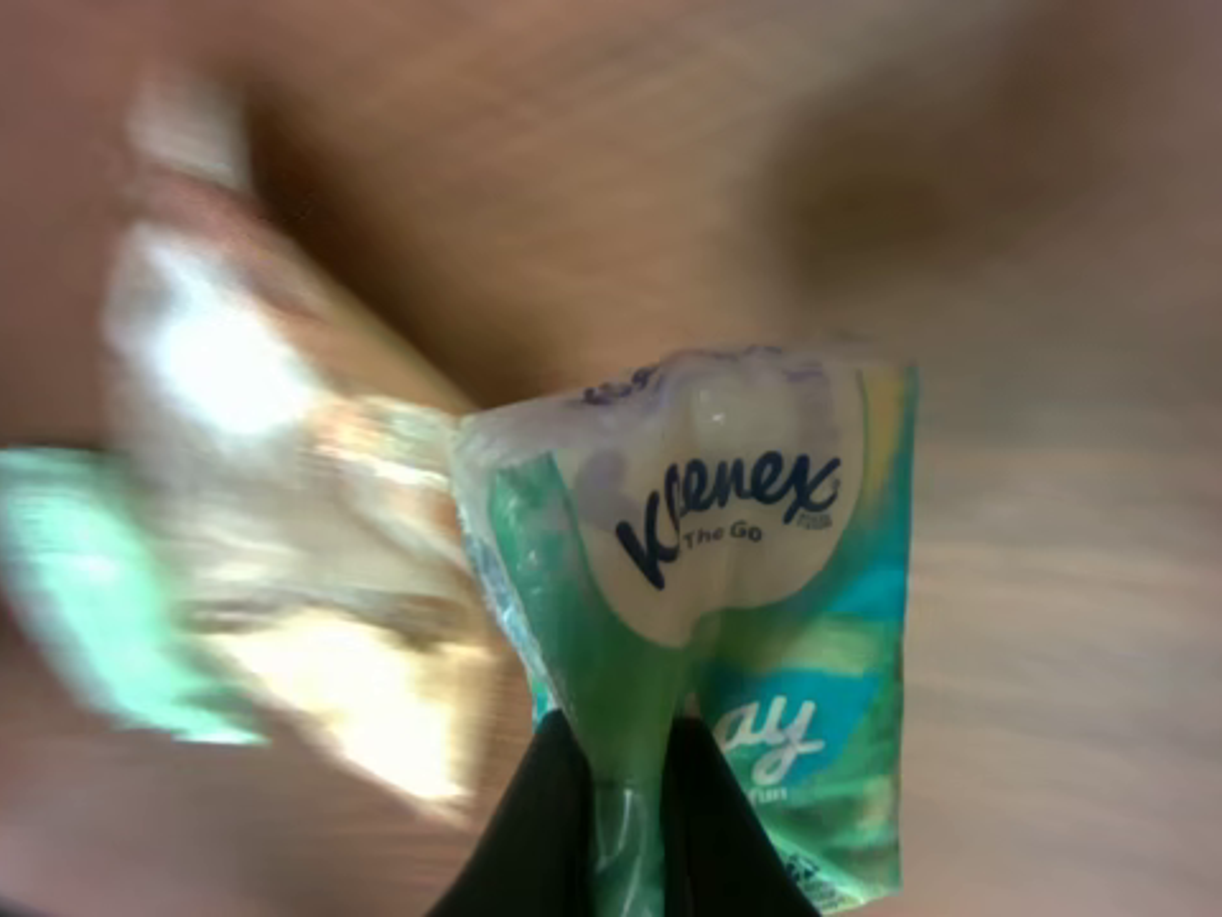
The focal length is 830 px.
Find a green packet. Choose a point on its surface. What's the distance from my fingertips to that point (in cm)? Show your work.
Where the fingertips would meet: at (650, 758), depth ≈ 9.5 cm
Green packet: at (57, 531), depth ≈ 29.0 cm
Forward = object depth - fingertip depth = 29.0 - 9.5 = 19.5 cm
Right of the fingertips ≈ -21.1 cm
Down from the fingertips ≈ -0.8 cm
Straight-line distance = √(forward² + right² + down²) = √(19.5² + (-21.1)² + (-0.8)²) = 28.7 cm
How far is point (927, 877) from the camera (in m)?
0.240
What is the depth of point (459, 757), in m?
0.274
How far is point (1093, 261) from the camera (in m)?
0.144
